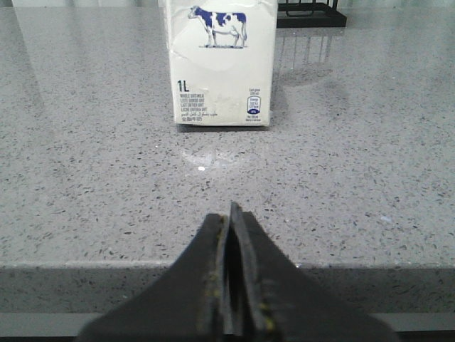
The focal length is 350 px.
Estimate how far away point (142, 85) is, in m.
0.356
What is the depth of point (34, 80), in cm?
36.7
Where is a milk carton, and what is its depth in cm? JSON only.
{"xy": [220, 39], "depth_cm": 23.9}
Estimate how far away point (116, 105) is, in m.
0.316
